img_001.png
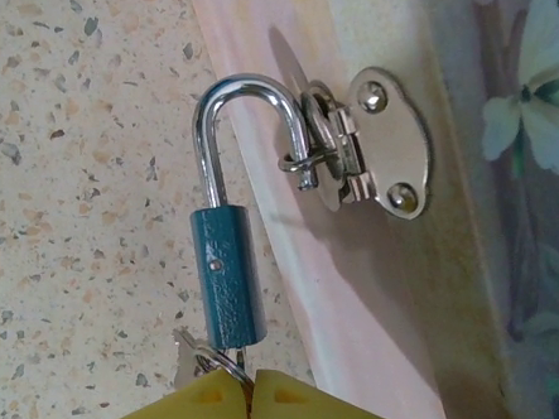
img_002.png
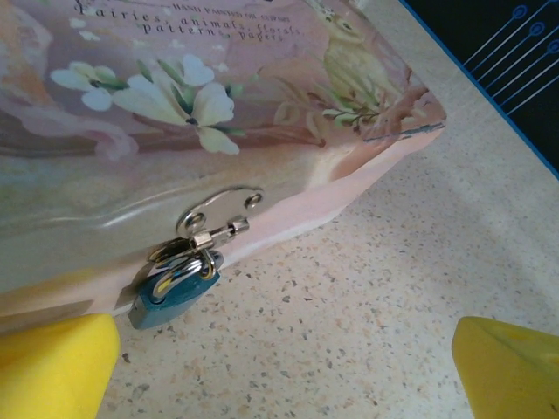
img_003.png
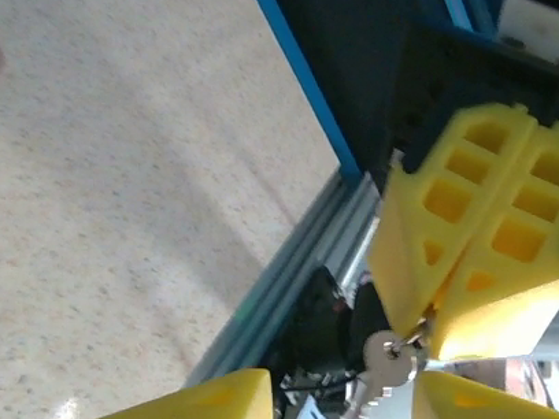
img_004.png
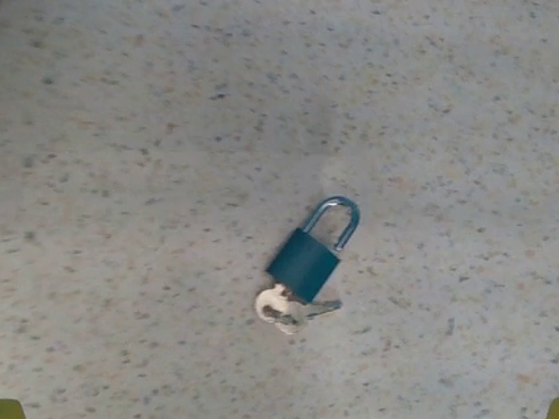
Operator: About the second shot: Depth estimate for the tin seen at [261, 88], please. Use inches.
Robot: roughly 3.6 inches
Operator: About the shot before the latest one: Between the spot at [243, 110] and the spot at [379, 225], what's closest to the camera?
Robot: the spot at [379, 225]
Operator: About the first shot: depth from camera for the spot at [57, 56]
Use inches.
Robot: roughly 4.8 inches
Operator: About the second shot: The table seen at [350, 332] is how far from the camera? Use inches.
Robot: roughly 6.6 inches
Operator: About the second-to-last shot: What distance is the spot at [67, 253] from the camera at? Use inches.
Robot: roughly 15.3 inches
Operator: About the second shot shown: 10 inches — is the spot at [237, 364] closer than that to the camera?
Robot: yep
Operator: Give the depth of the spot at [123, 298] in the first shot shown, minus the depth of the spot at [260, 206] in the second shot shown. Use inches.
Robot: 1.7 inches
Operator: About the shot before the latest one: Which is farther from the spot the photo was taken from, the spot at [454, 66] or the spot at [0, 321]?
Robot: the spot at [0, 321]
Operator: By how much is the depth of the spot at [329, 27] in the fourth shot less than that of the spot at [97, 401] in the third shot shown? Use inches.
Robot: 4.9 inches
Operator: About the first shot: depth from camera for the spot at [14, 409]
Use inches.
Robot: roughly 4.9 inches
